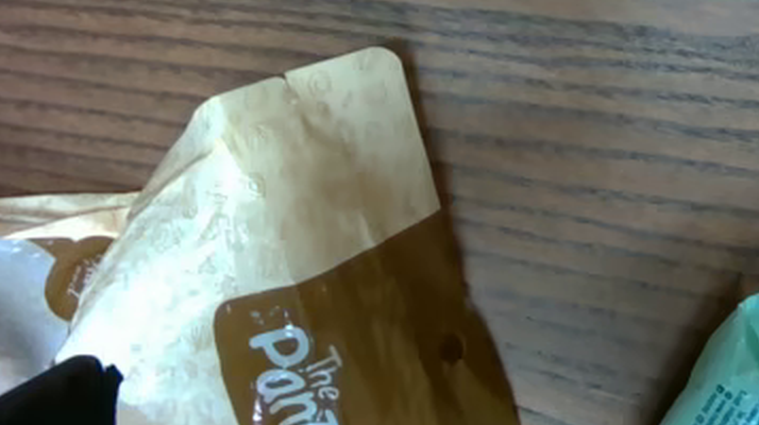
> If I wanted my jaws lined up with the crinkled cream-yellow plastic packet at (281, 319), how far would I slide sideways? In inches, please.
left by 1.8
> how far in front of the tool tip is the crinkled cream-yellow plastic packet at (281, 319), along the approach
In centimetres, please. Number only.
5.1
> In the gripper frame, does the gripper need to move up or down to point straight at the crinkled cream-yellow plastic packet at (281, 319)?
down
